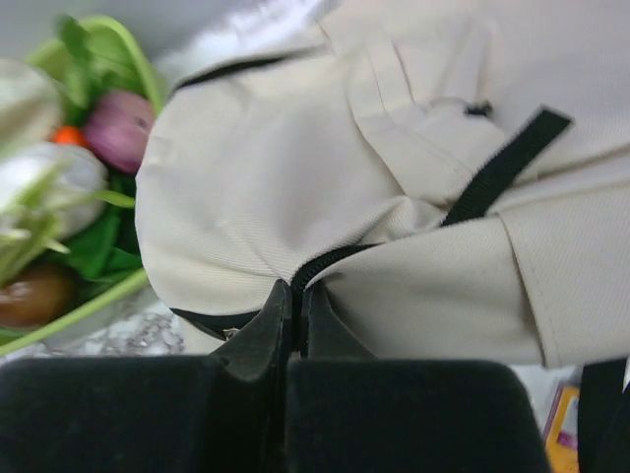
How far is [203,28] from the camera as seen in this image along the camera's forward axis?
16.91 inches

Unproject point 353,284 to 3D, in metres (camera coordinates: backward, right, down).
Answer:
(-0.134, 0.012, 0.016)

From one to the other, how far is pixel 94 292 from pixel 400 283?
0.363 m

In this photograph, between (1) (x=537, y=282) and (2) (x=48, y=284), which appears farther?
(2) (x=48, y=284)

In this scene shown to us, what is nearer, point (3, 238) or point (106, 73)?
point (3, 238)

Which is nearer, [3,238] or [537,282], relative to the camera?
[537,282]

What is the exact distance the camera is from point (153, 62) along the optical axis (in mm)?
451

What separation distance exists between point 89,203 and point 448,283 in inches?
11.35

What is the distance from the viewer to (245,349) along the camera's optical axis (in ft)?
0.274

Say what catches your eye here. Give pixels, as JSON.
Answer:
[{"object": "zipper", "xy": [330, 258]}]

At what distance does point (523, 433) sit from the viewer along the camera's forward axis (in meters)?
0.030

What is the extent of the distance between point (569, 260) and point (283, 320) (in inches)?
3.72

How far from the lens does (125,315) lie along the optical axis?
43.6 cm

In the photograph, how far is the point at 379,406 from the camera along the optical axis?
3.2 centimetres

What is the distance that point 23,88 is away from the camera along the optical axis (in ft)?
1.065

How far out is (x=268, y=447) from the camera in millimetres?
62

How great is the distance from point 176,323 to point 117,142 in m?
0.196

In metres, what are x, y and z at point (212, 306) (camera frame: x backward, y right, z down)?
(-0.163, -0.045, 0.029)
